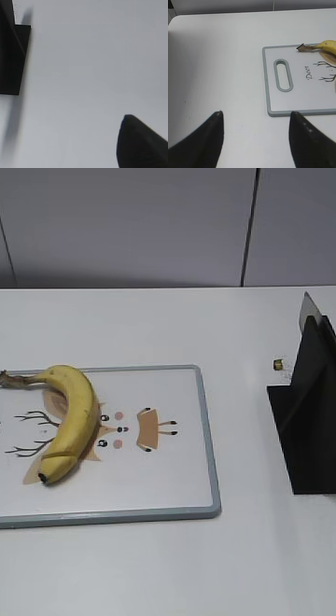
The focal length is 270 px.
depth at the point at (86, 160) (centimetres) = 37
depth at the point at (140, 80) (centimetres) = 46
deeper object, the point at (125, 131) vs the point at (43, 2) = point at (43, 2)
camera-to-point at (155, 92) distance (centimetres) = 45
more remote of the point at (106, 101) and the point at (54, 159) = point at (106, 101)
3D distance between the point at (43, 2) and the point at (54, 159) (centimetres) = 34
